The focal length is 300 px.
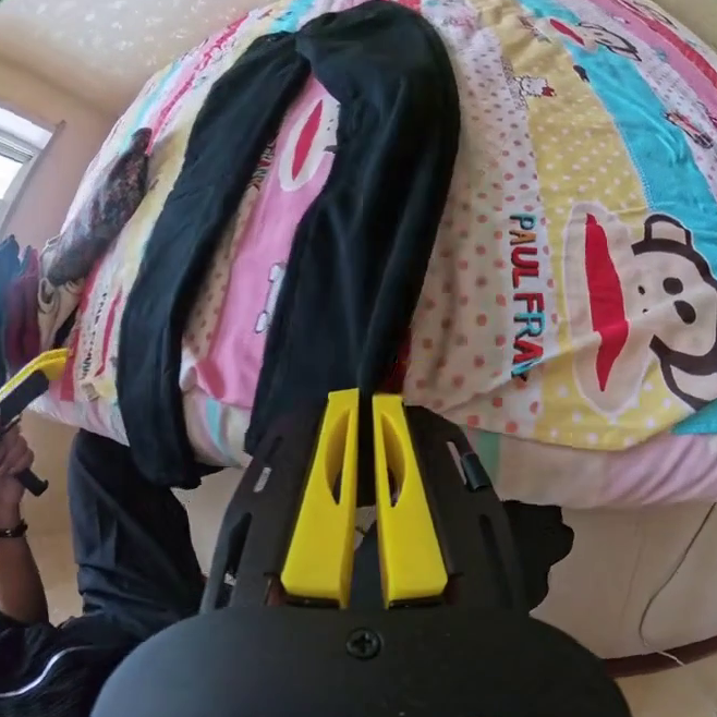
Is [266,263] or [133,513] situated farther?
[133,513]

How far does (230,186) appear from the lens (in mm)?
428

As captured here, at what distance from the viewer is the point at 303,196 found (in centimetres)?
38.1

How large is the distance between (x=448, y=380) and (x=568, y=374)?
0.101 meters

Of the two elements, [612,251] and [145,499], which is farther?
[145,499]

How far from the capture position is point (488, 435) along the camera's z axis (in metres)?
0.230

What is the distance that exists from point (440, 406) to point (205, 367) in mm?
281

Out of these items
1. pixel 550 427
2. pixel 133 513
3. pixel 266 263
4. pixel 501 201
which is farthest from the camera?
pixel 133 513

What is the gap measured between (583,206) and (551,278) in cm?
10.3

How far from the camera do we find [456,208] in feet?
0.943

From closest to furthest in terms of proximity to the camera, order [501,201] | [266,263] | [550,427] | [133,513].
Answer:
[550,427] → [501,201] → [266,263] → [133,513]

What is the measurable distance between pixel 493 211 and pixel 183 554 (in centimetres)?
79.7

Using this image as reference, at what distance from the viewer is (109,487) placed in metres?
0.494

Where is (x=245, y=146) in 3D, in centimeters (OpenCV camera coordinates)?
(-19.1, -37.2, 44.6)

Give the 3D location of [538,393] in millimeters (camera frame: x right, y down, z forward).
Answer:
(145, 24, 219)

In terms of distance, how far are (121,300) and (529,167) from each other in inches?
27.17

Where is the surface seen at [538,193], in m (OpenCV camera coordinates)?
(0.182, -0.177, 0.263)

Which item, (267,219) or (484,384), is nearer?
(484,384)

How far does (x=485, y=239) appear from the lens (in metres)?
0.268

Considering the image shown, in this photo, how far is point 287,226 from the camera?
0.374 m

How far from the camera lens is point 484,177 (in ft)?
0.943

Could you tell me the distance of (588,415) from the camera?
0.658 ft

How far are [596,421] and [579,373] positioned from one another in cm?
4.1
